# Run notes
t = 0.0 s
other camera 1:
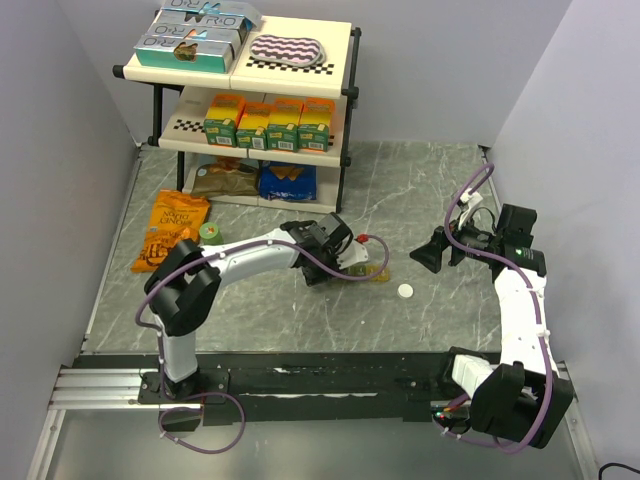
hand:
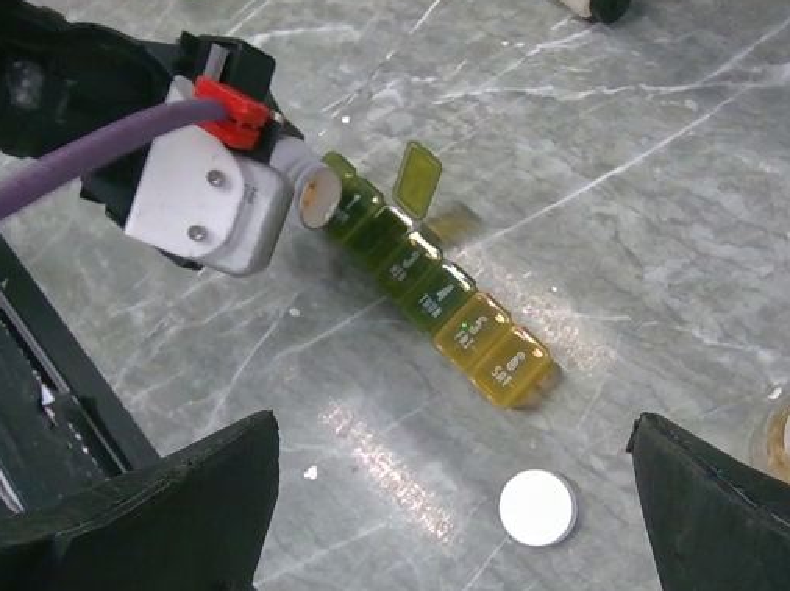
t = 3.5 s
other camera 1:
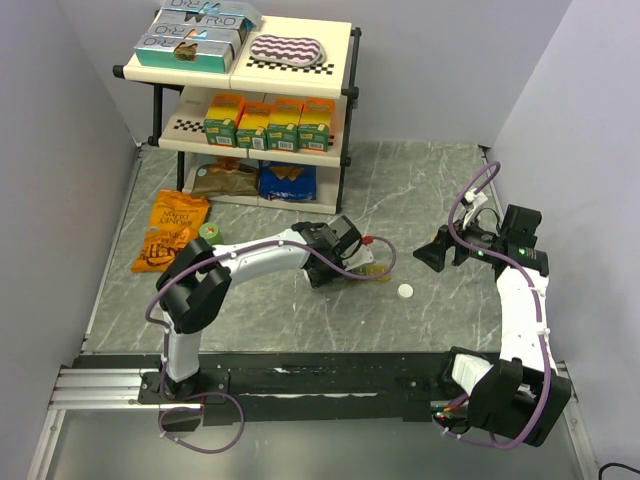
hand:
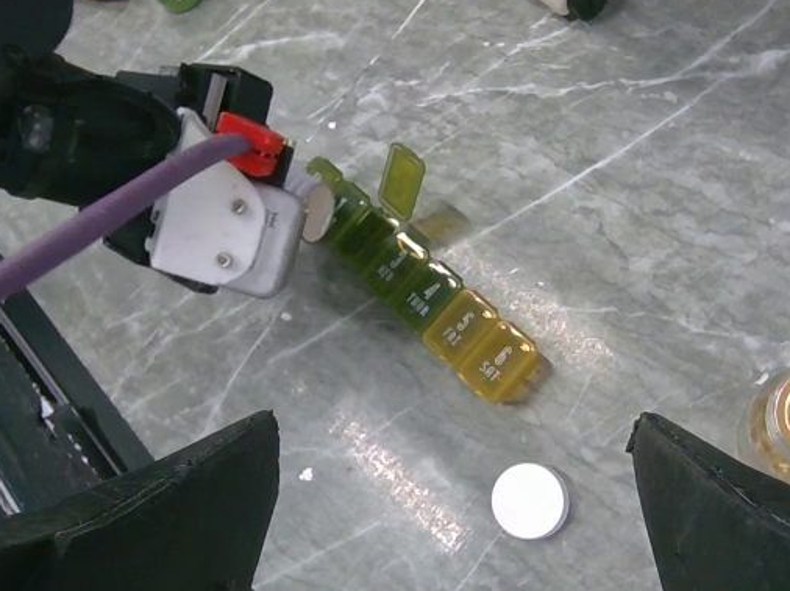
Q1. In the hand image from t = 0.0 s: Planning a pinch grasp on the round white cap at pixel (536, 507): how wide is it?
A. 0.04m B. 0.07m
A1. A

